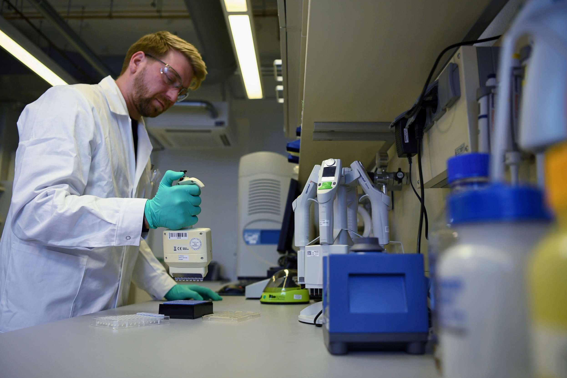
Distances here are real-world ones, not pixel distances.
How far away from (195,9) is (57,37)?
226 centimetres

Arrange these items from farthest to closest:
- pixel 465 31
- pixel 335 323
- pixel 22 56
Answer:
pixel 22 56 → pixel 465 31 → pixel 335 323

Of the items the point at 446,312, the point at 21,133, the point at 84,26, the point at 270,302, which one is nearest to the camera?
the point at 446,312

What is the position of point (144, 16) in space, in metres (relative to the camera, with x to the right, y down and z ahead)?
(-1.41, -1.74, 3.85)

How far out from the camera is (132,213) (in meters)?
1.23

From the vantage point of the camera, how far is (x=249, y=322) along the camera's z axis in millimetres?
1054

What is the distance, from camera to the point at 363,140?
1689 mm

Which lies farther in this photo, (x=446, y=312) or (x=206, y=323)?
(x=206, y=323)

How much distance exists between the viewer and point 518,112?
2.17 feet

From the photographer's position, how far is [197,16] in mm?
2916

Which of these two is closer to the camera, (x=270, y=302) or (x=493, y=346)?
(x=493, y=346)

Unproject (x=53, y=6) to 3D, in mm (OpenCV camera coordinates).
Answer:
(-2303, -1827, 3817)

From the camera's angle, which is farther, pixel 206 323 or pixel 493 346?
pixel 206 323

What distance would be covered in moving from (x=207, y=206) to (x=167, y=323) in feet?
12.4

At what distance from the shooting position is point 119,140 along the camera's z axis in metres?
1.59

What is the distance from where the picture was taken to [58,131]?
1291 millimetres

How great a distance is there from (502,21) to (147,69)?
1475mm

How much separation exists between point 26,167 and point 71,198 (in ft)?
0.62

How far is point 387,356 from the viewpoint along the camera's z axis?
0.61m

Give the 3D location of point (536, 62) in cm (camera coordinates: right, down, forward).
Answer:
(21, -11, 31)

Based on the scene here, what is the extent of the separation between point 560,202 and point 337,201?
3.19 feet

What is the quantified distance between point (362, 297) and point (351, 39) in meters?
0.66

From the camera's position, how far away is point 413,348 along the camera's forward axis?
61cm
